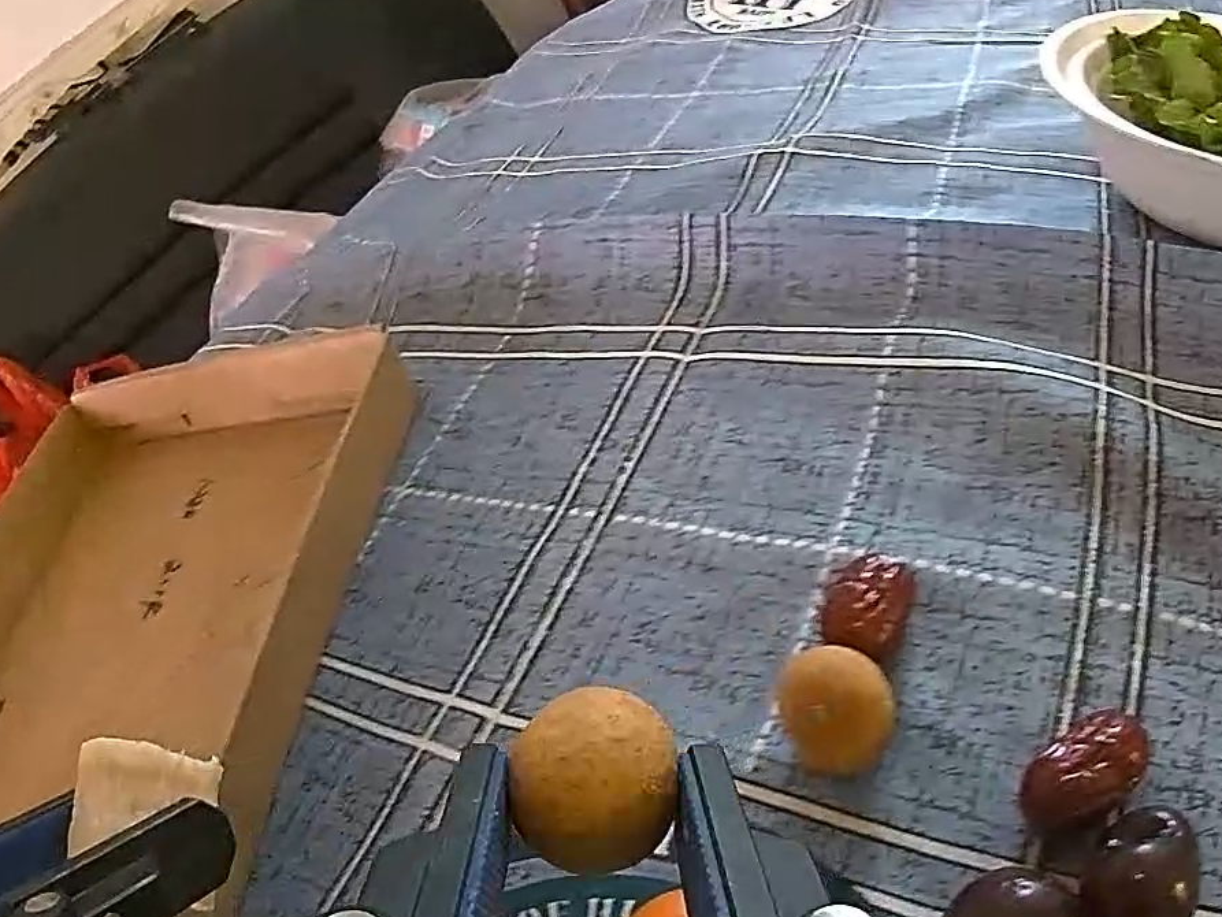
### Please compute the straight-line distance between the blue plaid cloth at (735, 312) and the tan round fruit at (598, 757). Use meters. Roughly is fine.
0.22

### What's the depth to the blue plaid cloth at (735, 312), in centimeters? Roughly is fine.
29

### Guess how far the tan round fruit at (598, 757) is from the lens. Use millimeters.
109

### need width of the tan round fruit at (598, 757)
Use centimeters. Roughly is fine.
2

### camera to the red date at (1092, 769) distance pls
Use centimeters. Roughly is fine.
14

